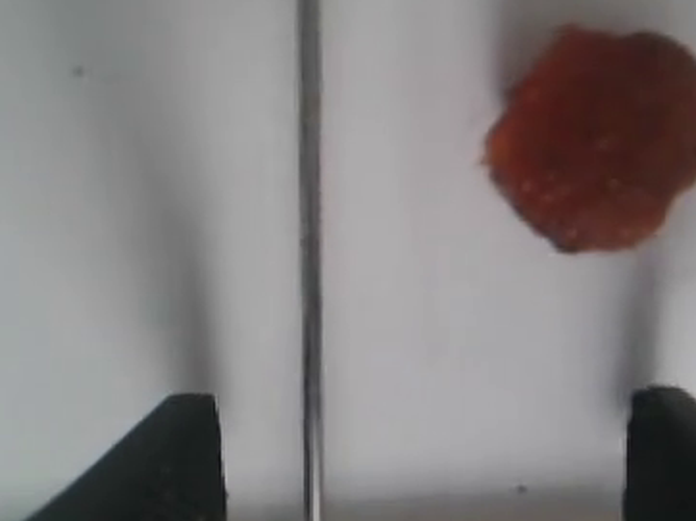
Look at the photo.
Input: Verify: TCP axis passes within 4.4 centimetres of the thin grey metal skewer. True or false?
Output: True.
Input: How much distance separates the camera from the thin grey metal skewer? Measure in cm. A rough figure will do. Write numbers in words.
Output: Twelve centimetres.
